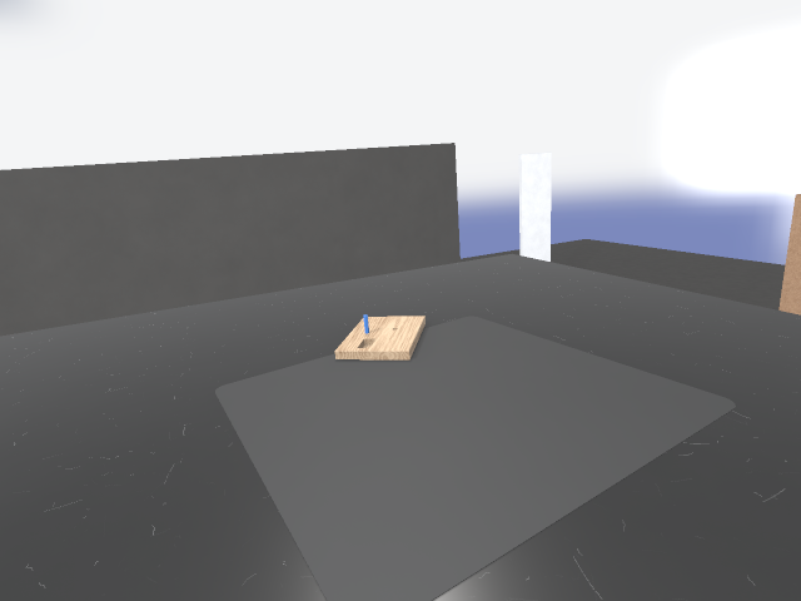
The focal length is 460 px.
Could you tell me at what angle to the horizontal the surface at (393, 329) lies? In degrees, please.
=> 0°
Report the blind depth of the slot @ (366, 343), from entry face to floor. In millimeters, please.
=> 6 millimeters
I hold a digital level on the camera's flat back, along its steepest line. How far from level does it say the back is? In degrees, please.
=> 75°
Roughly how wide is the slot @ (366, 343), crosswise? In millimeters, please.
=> 12 millimeters
